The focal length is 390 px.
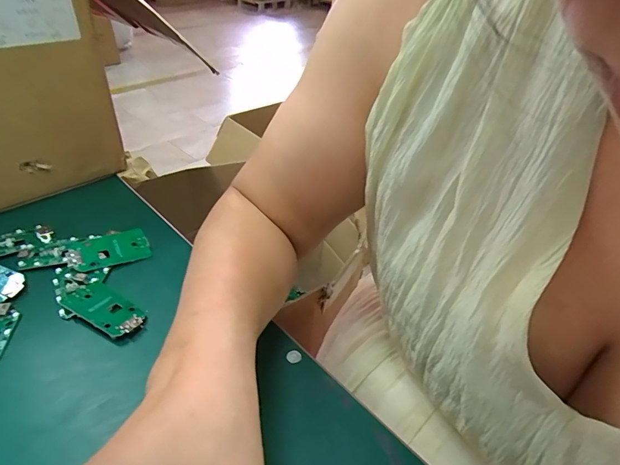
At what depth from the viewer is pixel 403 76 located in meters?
0.18

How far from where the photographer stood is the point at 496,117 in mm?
155

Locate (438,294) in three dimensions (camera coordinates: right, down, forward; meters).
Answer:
(0.063, 0.031, 0.193)

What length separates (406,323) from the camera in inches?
8.74

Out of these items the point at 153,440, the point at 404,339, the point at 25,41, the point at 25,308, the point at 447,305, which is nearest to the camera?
the point at 153,440

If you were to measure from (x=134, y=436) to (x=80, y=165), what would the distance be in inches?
14.18

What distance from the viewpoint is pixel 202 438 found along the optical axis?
121 mm

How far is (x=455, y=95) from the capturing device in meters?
0.17

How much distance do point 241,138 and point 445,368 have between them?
140.7 cm

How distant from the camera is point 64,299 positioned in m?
0.29

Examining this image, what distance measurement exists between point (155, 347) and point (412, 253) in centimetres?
18.8

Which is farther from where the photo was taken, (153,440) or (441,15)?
(441,15)

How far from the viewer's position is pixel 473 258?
17.5 centimetres

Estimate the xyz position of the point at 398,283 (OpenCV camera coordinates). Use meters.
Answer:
(0.049, 0.028, 0.220)

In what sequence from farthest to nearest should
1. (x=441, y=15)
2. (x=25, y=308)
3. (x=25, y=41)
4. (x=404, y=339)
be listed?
(x=25, y=41) → (x=25, y=308) → (x=404, y=339) → (x=441, y=15)

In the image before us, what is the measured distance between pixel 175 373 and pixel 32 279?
23.0cm

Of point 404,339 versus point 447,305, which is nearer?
point 447,305

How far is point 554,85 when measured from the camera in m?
0.14

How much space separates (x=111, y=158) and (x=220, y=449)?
37.9 cm

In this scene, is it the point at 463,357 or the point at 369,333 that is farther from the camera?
the point at 369,333

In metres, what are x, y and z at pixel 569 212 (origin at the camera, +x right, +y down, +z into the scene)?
(0.095, -0.007, 0.146)

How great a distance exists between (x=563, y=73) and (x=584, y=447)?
137 mm

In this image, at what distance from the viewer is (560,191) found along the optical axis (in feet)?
0.47
